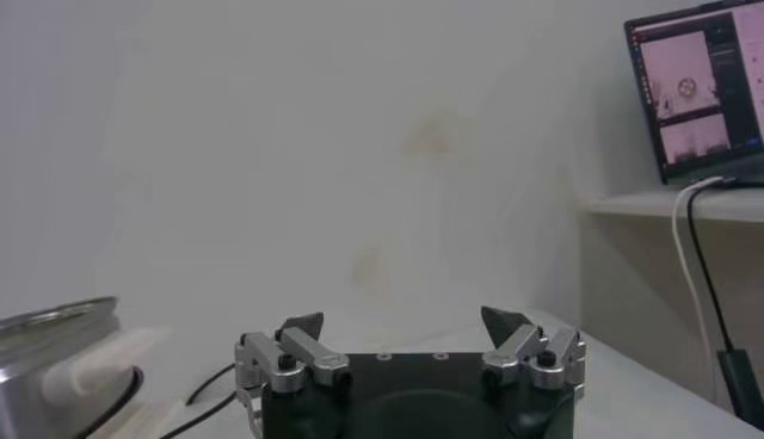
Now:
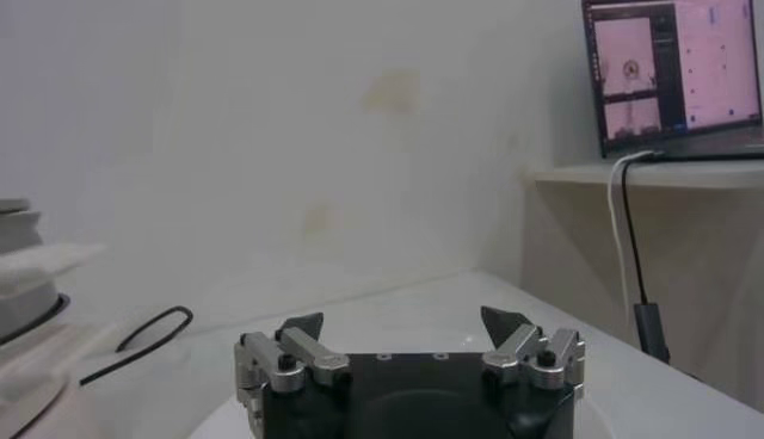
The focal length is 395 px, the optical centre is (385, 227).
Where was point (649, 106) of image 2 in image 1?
[714, 124]
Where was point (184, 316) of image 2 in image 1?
hidden
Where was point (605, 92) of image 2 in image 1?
[660, 115]
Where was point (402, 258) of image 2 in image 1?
[455, 302]
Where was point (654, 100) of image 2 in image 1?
[719, 117]
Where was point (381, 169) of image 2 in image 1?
[427, 215]
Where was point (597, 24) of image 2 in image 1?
[643, 46]
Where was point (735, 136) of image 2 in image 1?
out of view
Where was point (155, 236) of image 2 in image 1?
[217, 295]
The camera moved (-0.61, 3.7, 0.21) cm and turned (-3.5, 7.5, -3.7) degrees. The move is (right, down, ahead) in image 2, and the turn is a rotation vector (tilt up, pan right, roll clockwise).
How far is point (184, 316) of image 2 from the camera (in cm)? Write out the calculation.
Match in image 1: hidden, so can't triangulate
Estimated depth: about 60.2 cm
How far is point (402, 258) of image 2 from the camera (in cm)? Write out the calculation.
Match in image 1: (455, 302)
Lens distortion: small
Corrected for the turn = (455, 302) rotated by (3.5, -7.5, 3.7) degrees = (398, 279)
Disparity in y = 279 - 258 = 21 px
Pixels from centre = 279 - 227 = 52 px
Depth = (focal length * move down - pixels from centre * move ahead) / disparity = (395 * 3.7 - 52 * 0.21) / 21 = (1461.5 - 10.92) / 21 = 1450.58 / 21 = 69.1 cm
